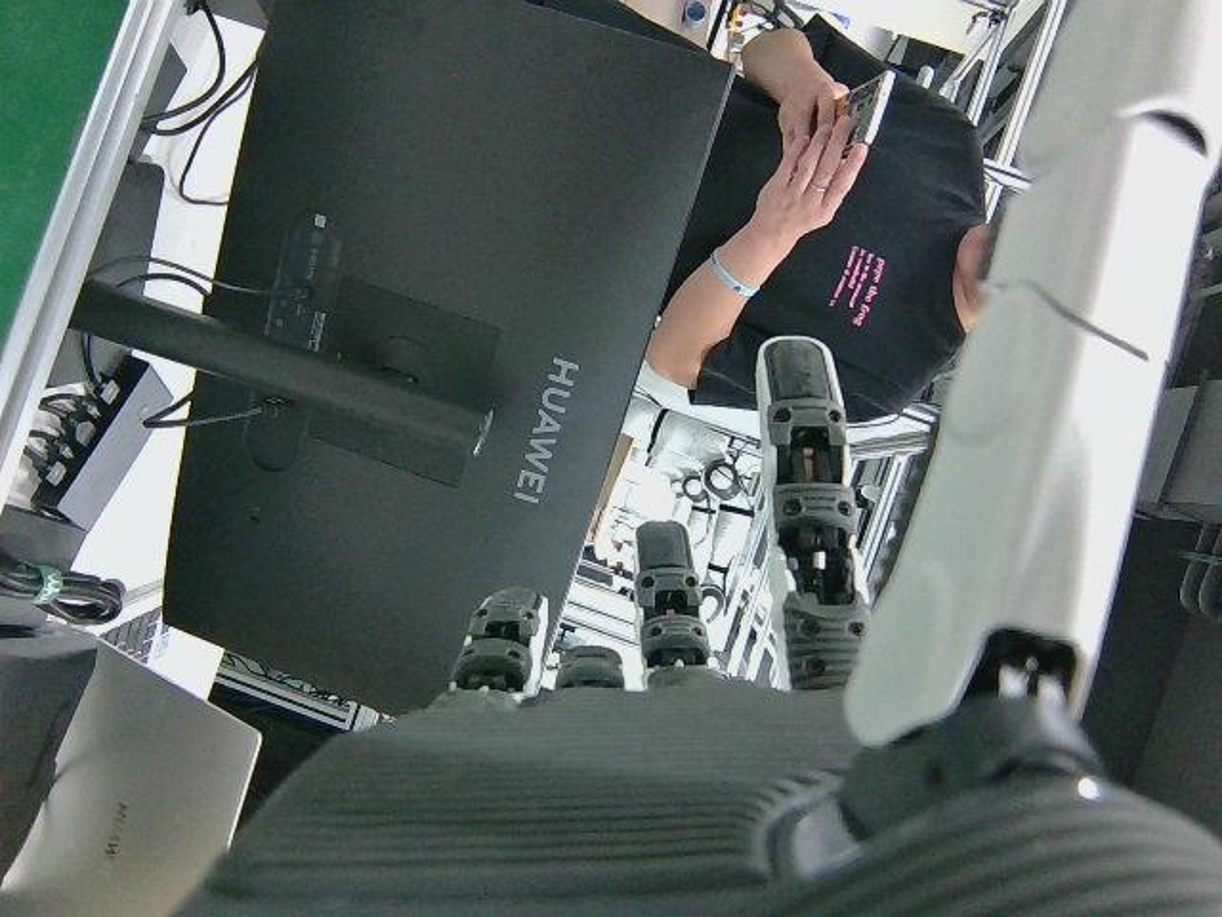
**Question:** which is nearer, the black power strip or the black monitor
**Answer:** The black monitor.

